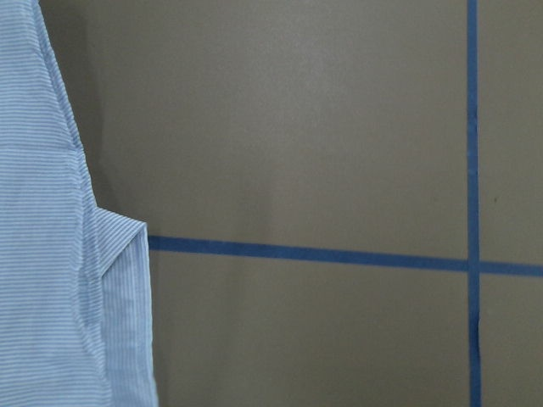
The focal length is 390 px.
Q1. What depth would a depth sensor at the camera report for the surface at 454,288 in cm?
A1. 30.8 centimetres.

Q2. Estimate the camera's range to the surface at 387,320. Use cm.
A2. 29.4 centimetres.

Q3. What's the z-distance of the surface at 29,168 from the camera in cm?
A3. 25.4 centimetres.

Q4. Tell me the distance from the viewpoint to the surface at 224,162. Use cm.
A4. 28.8 centimetres.

